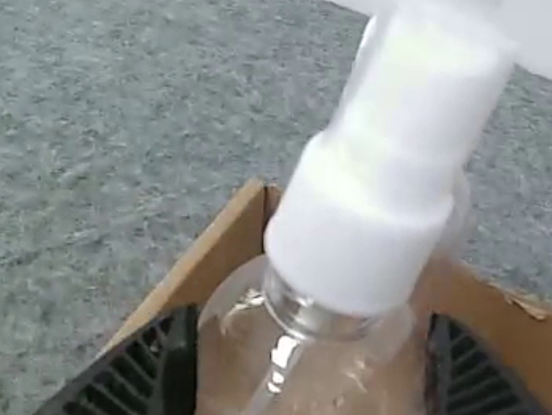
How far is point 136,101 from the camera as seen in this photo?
0.36 meters

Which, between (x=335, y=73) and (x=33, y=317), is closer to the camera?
(x=33, y=317)

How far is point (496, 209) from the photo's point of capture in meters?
0.35

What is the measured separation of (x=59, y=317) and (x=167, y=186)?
3.18 inches

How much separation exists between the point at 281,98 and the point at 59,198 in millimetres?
130

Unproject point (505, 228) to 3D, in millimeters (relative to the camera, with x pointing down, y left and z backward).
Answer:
(10, -110, -340)

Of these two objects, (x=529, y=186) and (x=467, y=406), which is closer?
(x=467, y=406)

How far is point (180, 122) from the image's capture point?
352mm

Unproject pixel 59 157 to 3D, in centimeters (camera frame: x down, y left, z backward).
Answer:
(-2.3, 9.8, -32.3)

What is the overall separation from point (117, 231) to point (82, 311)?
42 mm

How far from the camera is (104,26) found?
1.311 ft

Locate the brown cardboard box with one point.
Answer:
(185, 283)

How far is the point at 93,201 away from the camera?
307 millimetres

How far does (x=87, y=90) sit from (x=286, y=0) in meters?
0.14

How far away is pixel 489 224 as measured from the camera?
13.39 inches

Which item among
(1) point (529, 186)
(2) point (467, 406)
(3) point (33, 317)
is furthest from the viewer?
(1) point (529, 186)

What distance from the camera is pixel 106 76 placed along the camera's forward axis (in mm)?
369

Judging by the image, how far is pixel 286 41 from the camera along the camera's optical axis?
1.342ft
